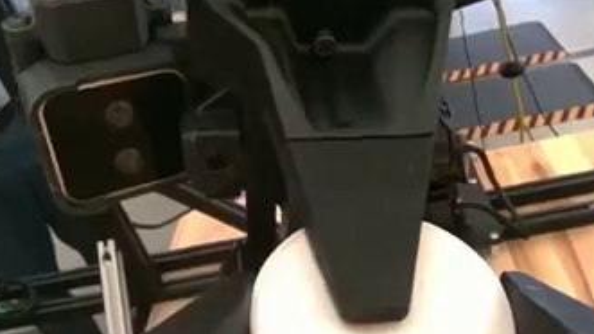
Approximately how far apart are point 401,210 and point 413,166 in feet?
0.034

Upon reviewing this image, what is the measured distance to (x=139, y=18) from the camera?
0.170 meters

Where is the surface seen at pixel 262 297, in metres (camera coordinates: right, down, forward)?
(-0.005, 0.021, 0.095)

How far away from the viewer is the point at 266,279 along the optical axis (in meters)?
0.098

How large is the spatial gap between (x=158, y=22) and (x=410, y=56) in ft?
0.285

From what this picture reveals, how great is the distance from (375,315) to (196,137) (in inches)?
3.84

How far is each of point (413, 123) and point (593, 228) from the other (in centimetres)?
60.9

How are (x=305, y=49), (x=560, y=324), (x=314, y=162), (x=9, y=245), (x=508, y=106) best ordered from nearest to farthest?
(x=560, y=324)
(x=314, y=162)
(x=305, y=49)
(x=9, y=245)
(x=508, y=106)

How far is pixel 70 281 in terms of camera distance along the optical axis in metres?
0.757

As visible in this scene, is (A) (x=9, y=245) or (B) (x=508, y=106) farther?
(B) (x=508, y=106)

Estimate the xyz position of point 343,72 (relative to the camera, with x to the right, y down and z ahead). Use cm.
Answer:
(1.0, -2.0, 12.4)

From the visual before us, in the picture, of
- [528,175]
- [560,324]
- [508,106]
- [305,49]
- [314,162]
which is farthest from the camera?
[508,106]

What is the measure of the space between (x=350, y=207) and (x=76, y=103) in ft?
0.328

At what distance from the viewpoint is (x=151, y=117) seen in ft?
0.587

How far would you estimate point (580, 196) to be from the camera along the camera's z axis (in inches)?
26.10

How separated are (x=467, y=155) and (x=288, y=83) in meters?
0.533

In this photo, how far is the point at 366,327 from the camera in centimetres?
9.1

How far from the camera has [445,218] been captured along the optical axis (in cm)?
63.7

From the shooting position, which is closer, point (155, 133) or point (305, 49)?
point (305, 49)

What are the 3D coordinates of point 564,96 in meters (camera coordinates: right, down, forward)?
(1.155, -0.305, 2.458)

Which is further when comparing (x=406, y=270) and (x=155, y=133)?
(x=155, y=133)

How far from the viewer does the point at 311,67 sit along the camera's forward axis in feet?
0.410

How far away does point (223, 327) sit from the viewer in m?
0.080
